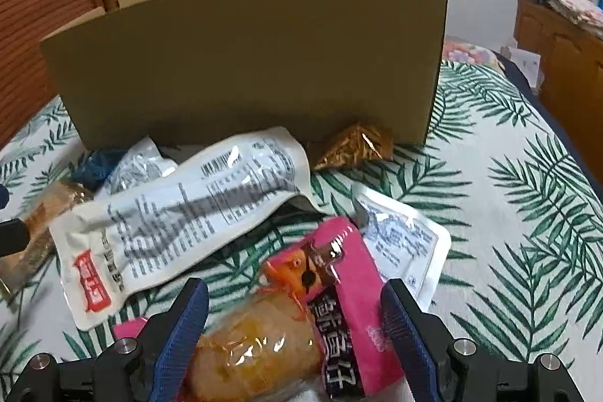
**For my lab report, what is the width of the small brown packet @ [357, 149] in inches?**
1.0 inches

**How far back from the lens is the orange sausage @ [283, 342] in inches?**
4.1 inches

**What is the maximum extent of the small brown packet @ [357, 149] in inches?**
1.8 inches

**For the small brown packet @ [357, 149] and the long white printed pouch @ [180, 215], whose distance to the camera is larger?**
the small brown packet

